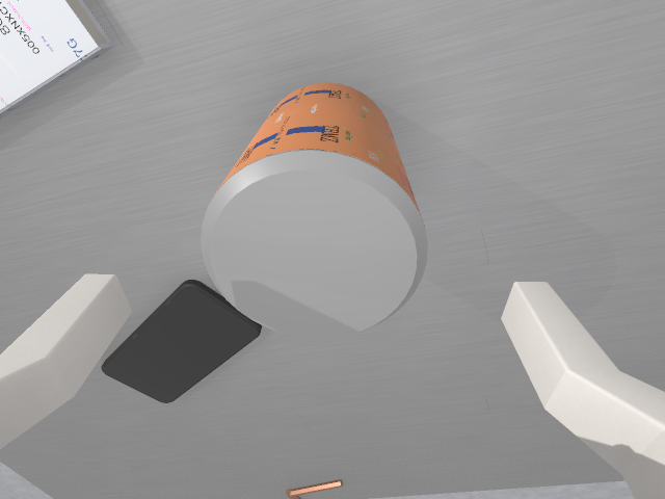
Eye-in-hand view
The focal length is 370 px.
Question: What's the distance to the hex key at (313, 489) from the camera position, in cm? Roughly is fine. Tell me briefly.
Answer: From the lens, the hex key at (313, 489) is about 43 cm away.

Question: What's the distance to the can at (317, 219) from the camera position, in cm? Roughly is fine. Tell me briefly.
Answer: From the lens, the can at (317, 219) is about 11 cm away.

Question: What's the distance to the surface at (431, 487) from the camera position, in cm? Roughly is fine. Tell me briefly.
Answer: From the lens, the surface at (431, 487) is about 43 cm away.

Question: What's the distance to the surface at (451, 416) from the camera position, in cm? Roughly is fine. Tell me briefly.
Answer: From the lens, the surface at (451, 416) is about 35 cm away.

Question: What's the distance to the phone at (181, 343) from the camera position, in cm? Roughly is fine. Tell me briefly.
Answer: From the lens, the phone at (181, 343) is about 29 cm away.

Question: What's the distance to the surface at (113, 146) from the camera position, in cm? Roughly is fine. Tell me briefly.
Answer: From the lens, the surface at (113, 146) is about 21 cm away.

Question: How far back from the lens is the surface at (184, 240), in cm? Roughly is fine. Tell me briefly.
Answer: The camera is separated from the surface at (184, 240) by 25 cm.

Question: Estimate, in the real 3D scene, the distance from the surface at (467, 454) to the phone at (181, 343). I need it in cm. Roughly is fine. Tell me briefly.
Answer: Measured in 3D, the distance from the surface at (467, 454) to the phone at (181, 343) is 31 cm.

